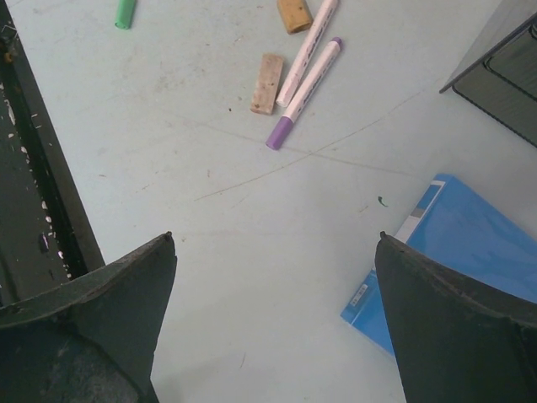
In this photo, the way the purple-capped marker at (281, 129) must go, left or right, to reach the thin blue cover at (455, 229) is right.
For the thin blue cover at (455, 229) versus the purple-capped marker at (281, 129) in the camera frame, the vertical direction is down.
